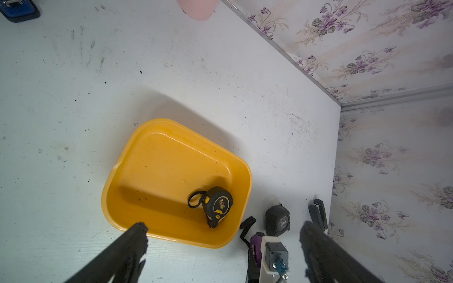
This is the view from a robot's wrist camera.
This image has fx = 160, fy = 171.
the tape measure at (218, 205) depth (from camera) - 0.33 m
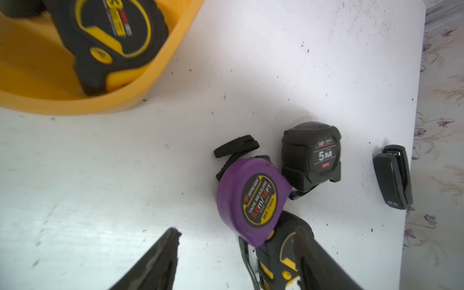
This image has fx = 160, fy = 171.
the purple tape measure at (250, 198) depth (from camera) - 0.14 m
